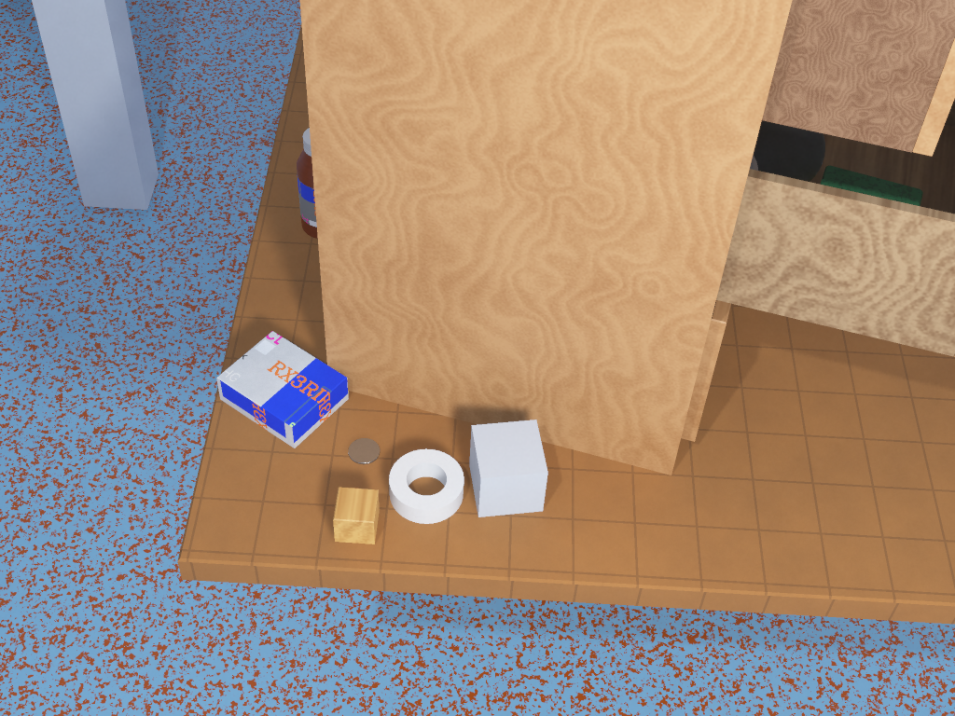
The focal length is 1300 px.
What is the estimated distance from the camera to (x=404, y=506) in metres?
1.01

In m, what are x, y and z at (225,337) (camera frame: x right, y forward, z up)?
(-0.441, 2.264, 0.035)

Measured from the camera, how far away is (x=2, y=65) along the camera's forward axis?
275.0 cm

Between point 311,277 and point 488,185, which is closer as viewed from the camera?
point 488,185

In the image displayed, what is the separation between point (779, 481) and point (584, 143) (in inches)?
14.61

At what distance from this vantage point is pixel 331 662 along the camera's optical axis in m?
1.86

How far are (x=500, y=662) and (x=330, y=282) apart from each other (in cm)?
100.6

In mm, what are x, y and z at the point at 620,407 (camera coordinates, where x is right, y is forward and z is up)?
(112, 1016, -39)

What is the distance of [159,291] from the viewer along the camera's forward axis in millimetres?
2332

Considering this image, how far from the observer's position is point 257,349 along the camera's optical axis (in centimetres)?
109.2

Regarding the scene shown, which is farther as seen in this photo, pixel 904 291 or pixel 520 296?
pixel 520 296

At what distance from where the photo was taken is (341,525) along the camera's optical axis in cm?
98.5

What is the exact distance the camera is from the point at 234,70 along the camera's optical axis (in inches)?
109.03

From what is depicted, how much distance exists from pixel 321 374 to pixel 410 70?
324 mm

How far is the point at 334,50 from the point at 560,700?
1224 mm

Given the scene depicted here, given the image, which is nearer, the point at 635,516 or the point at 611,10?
the point at 611,10

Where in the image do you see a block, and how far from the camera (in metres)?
(356, 516), 0.983 metres

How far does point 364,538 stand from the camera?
1.00m
